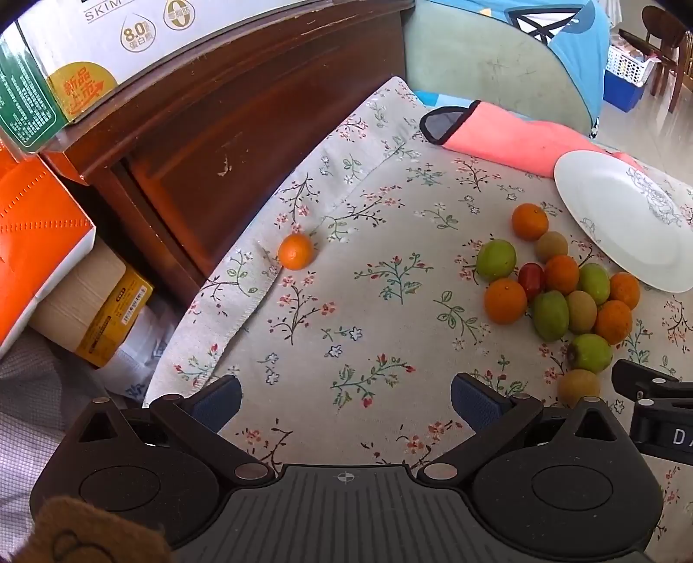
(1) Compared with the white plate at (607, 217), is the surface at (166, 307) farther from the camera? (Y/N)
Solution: Y
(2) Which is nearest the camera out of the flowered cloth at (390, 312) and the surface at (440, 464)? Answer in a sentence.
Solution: I'd say the surface at (440, 464).
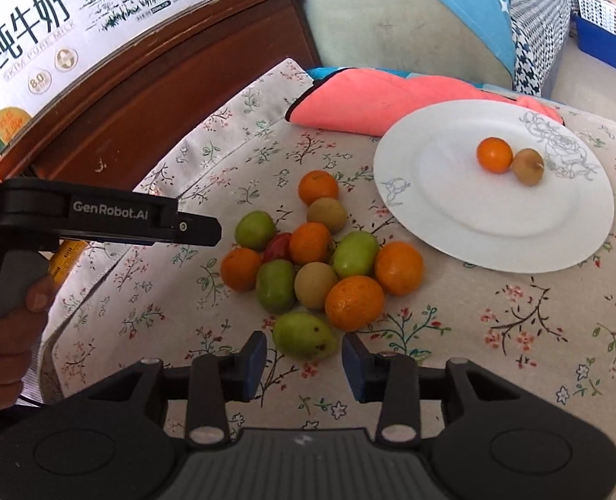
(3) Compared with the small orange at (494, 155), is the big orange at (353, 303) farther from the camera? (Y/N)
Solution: N
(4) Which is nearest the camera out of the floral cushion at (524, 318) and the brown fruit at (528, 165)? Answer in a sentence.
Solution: I'd say the floral cushion.
